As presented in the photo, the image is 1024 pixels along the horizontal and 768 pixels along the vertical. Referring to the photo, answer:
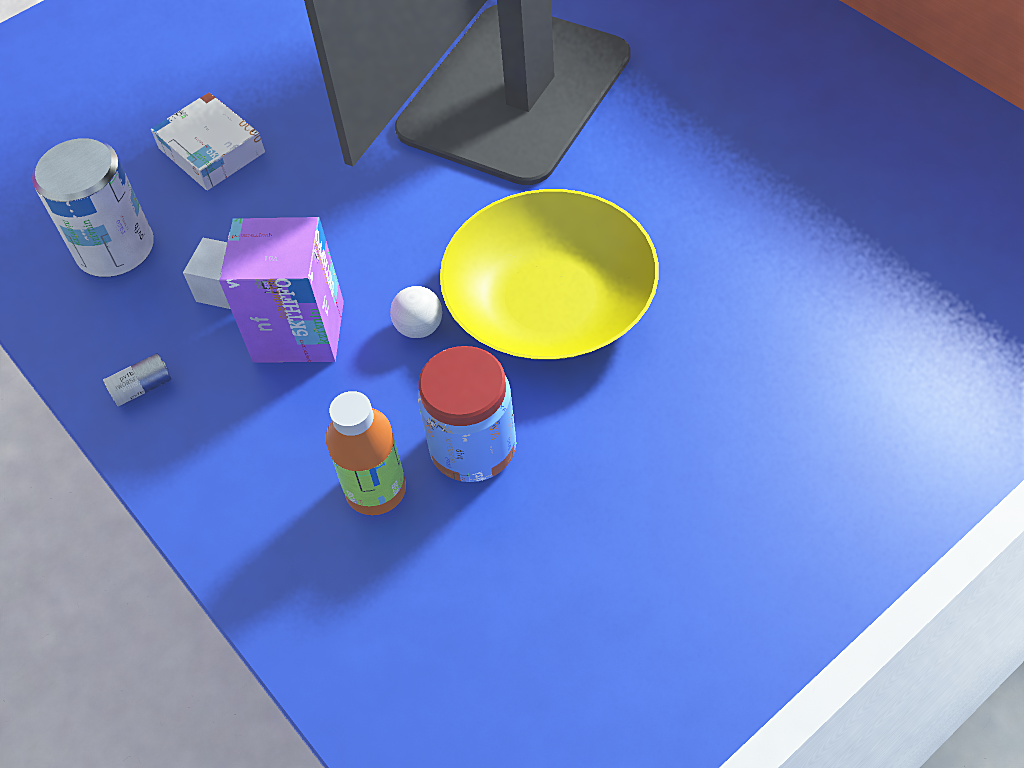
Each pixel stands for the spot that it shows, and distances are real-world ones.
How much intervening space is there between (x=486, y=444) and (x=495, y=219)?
0.253 meters

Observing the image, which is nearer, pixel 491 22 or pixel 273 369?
pixel 273 369

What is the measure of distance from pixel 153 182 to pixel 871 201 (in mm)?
681

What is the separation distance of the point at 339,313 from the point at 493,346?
0.155 metres

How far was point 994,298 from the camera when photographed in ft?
3.424

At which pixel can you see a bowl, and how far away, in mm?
[549,274], 1084 mm

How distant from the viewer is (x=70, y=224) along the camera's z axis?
1.057 metres

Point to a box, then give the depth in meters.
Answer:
(208, 140), 1.173 meters

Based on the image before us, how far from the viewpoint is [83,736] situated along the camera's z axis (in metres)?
1.593

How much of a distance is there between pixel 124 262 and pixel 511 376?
37.4cm

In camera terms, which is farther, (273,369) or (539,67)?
(539,67)

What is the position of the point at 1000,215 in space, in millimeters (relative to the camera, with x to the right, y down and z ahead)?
(438, -151, 1095)

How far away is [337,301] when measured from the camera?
106.0cm

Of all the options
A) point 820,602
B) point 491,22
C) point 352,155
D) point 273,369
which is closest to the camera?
point 820,602

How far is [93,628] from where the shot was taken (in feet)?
5.505

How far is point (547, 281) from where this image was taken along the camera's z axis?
1080 millimetres

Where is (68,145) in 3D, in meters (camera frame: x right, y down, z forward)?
(-0.386, -0.208, 1.063)

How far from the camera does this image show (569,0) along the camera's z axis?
1298 millimetres

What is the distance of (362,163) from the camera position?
118.2 centimetres
